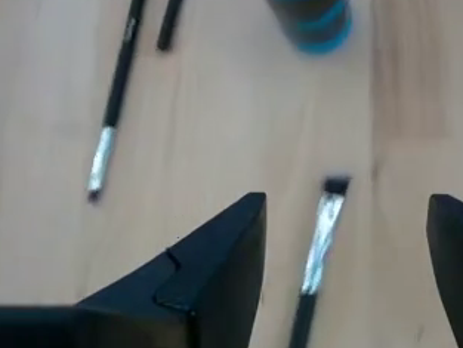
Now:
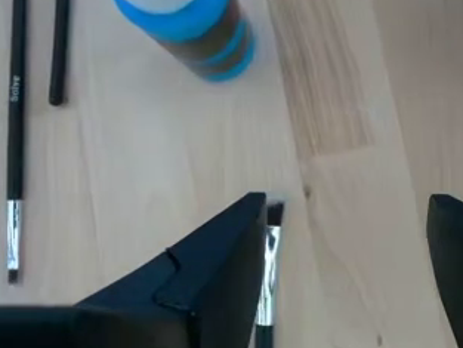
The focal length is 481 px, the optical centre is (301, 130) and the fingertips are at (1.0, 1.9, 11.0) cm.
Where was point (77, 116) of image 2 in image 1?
[178, 63]
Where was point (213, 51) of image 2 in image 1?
[314, 15]
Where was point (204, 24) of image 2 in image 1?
out of view
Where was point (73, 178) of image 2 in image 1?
[162, 118]
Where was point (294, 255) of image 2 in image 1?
[351, 230]
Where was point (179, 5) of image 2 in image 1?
out of view
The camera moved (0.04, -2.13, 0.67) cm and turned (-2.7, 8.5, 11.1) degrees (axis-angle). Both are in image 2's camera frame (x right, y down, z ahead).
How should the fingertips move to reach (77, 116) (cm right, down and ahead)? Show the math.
Match in image 1: (178, 63)
Lens distortion: small
Corrected for the turn = (178, 63) rotated by (2.7, -8.5, -11.1) degrees = (84, 69)
Parallax in y = 69 - 116 = -47 px
Pixels from centre = 69 - 130 = -61 px
Depth = (focal length * move down - pixels from centre * move ahead) / parallax = (481 * (-2.13) - (-61) * 0.67) / (-47) = (-1024.53 - (-40.87)) / (-47) = -983.66 / (-47) = 20.9 cm
Right of the camera = (x - centre x) * depth / focal length = (77 - 301) * 20.9 / 481 = -9.7 cm
Down from the camera = (y - centre y) * depth / focal length = (116 - 130) * 20.9 / 481 = -0.6 cm
From the fingertips = (right, down, depth) - fingertips = (-9.7, -0.6, 20.9) - (1.0, 1.9, 11.0) = (-10.7, -2.5, 9.9) cm
Is that point where the fingertips would close? no
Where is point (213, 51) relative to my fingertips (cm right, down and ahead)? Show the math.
Match in image 1: (314, 15)
Lens distortion: small
Corrected for the turn = (314, 15) rotated by (2.7, -8.5, -11.1) degrees = (217, -4)
Parallax in y = -4 - 51 = -55 px
Pixels from centre = -4 - 130 = -134 px
Depth = (focal length * move down - pixels from centre * move ahead) / parallax = (481 * (-2.13) - (-134) * 0.67) / (-55) = (-1024.53 - (-89.78)) / (-55) = -934.75 / (-55) = 17.0 cm
Right of the camera = (x - centre x) * depth / focal length = (213 - 301) * 17.0 / 481 = -3.1 cm
Down from the camera = (y - centre y) * depth / focal length = (51 - 130) * 17.0 / 481 = -2.8 cm
From the fingertips = (right, down, depth) - fingertips = (-3.1, -2.8, 17.0) - (1.0, 1.9, 11.0) = (-4.1, -4.7, 6.0) cm
Is that point where the fingertips would close? no
